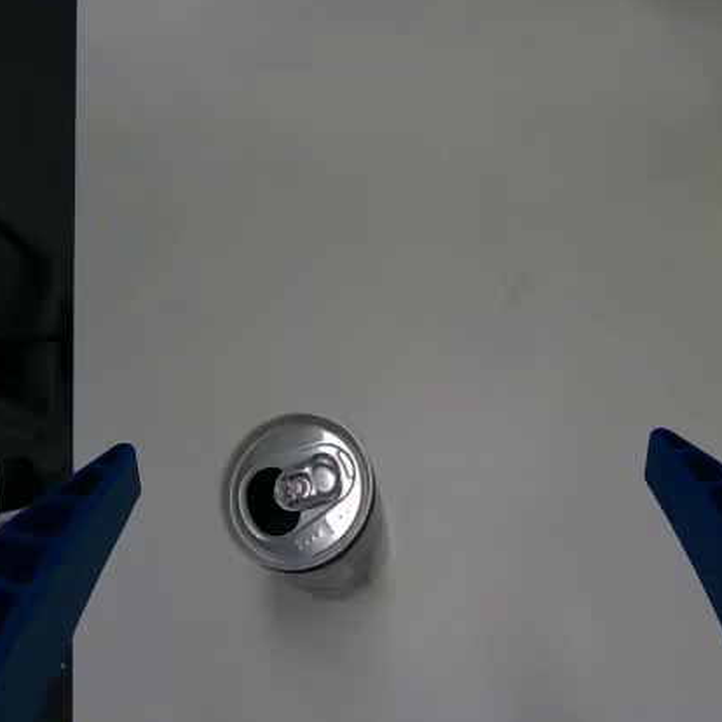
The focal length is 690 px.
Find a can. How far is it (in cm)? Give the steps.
Location: (304, 499)
Endpoints: (304, 415), (304, 586)
Size in pixels = 586 - 415 = 171 px
Actual size ≈ 5.9 cm
Distance from the camera = focal length * actual size / size in pixels = 690 * 5.9 / 171 = 23.8 cm
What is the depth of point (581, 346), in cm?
36.1
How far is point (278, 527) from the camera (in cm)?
22.5
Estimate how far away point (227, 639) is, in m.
0.292
